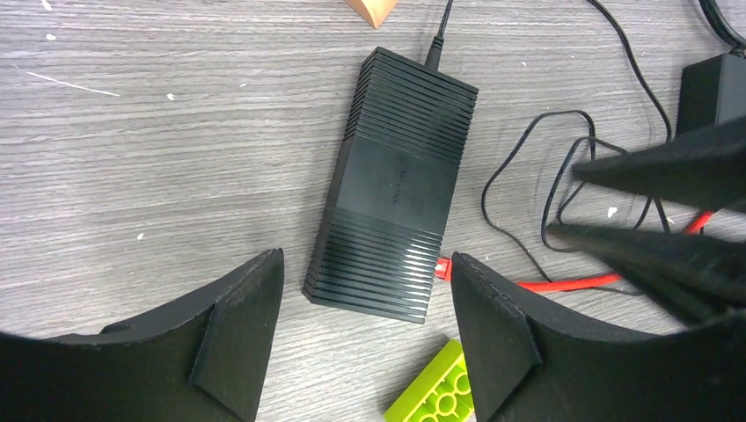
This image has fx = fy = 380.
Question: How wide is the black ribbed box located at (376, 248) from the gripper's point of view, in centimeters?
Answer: The black ribbed box located at (376, 248) has a width of 6.7 cm.

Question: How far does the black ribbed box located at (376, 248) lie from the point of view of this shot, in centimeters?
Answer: The camera sees the black ribbed box located at (376, 248) at a depth of 20.3 cm.

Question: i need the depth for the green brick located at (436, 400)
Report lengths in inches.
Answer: From the viewpoint of this photo, the green brick located at (436, 400) is 8.6 in away.

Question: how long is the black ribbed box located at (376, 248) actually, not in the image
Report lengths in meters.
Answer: Lengthwise, the black ribbed box located at (376, 248) comes in at around 0.137 m.

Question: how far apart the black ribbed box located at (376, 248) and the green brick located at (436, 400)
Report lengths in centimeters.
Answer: The real-world distance between the black ribbed box located at (376, 248) and the green brick located at (436, 400) is approximately 9.7 cm.

